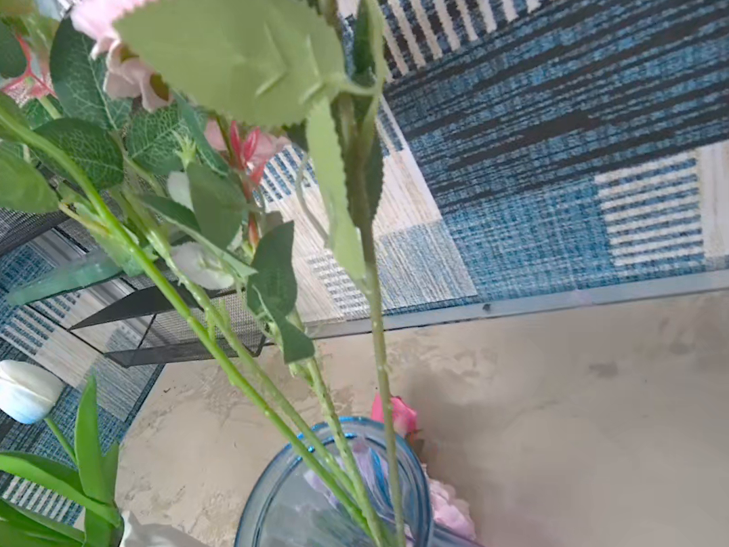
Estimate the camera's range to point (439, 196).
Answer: 49.5 cm or so.
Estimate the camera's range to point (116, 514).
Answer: 32.0 cm or so.
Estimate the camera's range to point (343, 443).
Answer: 21.9 cm or so.
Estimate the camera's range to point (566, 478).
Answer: 37.5 cm or so.
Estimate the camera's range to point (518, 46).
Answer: 38.2 cm or so.
